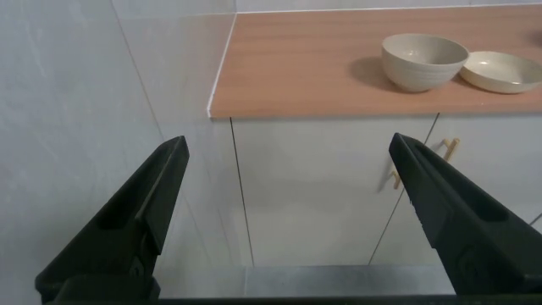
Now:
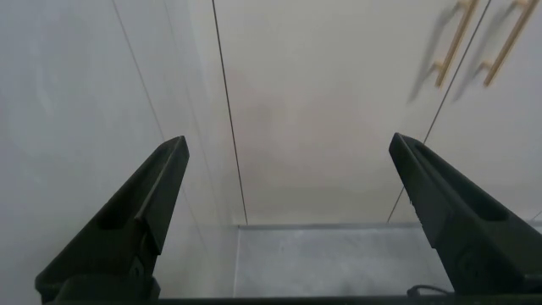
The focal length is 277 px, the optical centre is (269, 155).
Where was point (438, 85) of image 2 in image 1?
[395, 188]
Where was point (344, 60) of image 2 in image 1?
[326, 174]
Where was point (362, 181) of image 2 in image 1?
[345, 240]
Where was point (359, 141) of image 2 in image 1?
[340, 217]
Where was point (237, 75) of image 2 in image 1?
[249, 183]
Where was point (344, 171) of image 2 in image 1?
[330, 234]
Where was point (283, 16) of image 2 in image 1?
[282, 153]
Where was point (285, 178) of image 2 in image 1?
[284, 238]
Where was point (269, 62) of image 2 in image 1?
[272, 176]
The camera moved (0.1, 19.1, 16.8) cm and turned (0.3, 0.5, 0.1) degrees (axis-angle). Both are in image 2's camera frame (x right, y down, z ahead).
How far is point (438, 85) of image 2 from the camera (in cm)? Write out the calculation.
Same point in image 1: (395, 188)
Lens distortion: small
With the camera's turn undone = (395, 188) rotated by (-0.3, -0.5, -0.1) degrees = (392, 189)
Shift in y = 189 - 85 = 104 px
Pixels from centre = 189 - 155 = 34 px
Depth = (focal length * move down - pixels from centre * move ahead) / shift = (277 * 19.1 - 34 * 16.8) / 104 = (5290.7 - 571.2) / 104 = 4719.5 / 104 = 45.4 cm
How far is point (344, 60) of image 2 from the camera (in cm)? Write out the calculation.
Same point in image 1: (326, 174)
Lens distortion: small
With the camera's turn undone = (326, 174) rotated by (-0.3, -0.5, -0.1) degrees = (324, 175)
Shift in y = 175 - 60 = 115 px
Pixels from centre = 175 - 155 = 20 px
Depth = (focal length * move down - pixels from centre * move ahead) / shift = (277 * 19.1 - 20 * 16.8) / 115 = (5290.7 - 336) / 115 = 4954.7 / 115 = 43.1 cm
